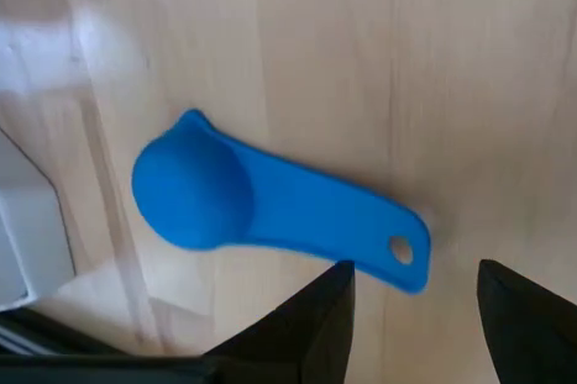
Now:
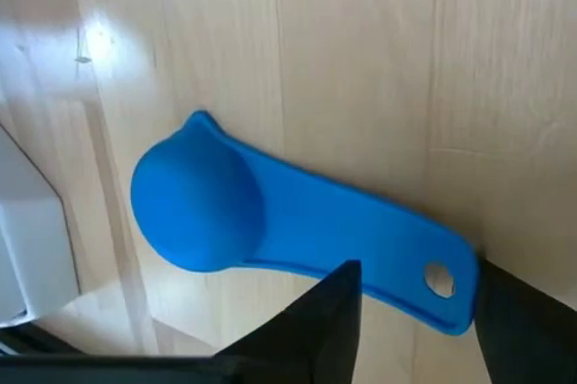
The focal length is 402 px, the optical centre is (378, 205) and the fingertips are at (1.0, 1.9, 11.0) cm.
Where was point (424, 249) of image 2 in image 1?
[388, 227]
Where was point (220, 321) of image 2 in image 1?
[213, 294]
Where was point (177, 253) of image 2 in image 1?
[178, 235]
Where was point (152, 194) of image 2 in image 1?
[154, 185]
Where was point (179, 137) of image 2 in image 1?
[175, 134]
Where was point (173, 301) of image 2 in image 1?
[169, 279]
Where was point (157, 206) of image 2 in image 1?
[160, 196]
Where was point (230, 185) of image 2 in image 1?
[223, 175]
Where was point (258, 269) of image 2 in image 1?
[248, 248]
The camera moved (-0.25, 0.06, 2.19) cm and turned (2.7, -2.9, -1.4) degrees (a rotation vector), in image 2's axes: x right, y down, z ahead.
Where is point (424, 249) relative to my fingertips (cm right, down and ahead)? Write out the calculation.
In image 1: (388, 227)
Lens distortion: small
Corrected for the turn = (388, 227) rotated by (-2.7, 2.9, 1.4) degrees = (408, 247)
Parallax in x = 408 - 424 = -16 px
Pixels from centre = 408 - 378 = 30 px
Depth = (focal length * move right - pixels from centre * move ahead) / parallax = (402 * (-0.25) - 30 * 2.19) / (-16) = (-100.5 - 65.7) / (-16) = -166.2 / (-16) = 10.4 cm
Right of the camera = (x - centre x) * depth / focal length = (424 - 378) * 10.4 / 402 = 1.2 cm
Down from the camera = (y - centre y) * depth / focal length = (249 - 205) * 10.4 / 402 = 1.1 cm
From the fingertips = (right, down, depth) - fingertips = (1.2, 1.1, 10.4) - (1.0, 1.9, 11.0) = (0.2, -0.8, -0.6) cm
Between the fingers? yes
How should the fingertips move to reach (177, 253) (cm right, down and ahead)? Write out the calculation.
In image 1: (178, 235)
Lens distortion: small
Corrected for the turn = (178, 235) rotated by (-2.7, 2.9, 1.4) degrees = (201, 249)
Parallax in x = 201 - 177 = 24 px
Pixels from centre = 201 - 378 = -177 px
Depth = (focal length * move right - pixels from centre * move ahead) / parallax = (402 * (-0.25) - (-177) * 2.19) / 24 = (-100.5 - (-387.63)) / 24 = 287.13 / 24 = 12.0 cm
Right of the camera = (x - centre x) * depth / focal length = (177 - 378) * 12.0 / 402 = -6.0 cm
Down from the camera = (y - centre y) * depth / focal length = (253 - 205) * 12.0 / 402 = 1.4 cm
From the fingertips = (right, down, depth) - fingertips = (-6.0, 1.4, 12.0) - (1.0, 1.9, 11.0) = (-7.0, -0.5, 1.0) cm
Between the fingers? no
